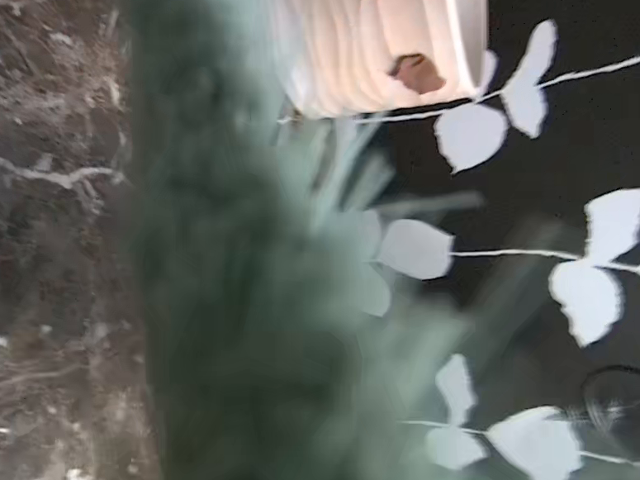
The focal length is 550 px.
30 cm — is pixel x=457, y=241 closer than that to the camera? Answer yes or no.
no

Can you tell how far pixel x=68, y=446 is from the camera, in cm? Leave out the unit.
28.1

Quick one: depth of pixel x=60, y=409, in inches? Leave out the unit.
10.9

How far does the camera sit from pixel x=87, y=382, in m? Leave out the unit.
0.297

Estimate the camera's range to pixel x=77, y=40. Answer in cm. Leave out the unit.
30.3

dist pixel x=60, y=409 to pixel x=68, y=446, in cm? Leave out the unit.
2.1

